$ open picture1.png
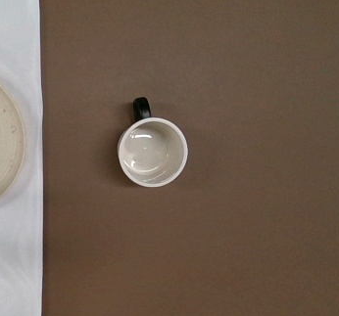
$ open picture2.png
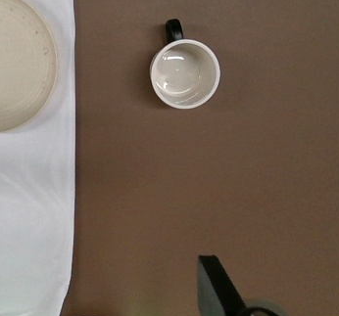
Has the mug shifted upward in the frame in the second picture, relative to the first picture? yes
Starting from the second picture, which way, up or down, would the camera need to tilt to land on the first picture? up
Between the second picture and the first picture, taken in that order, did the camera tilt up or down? up
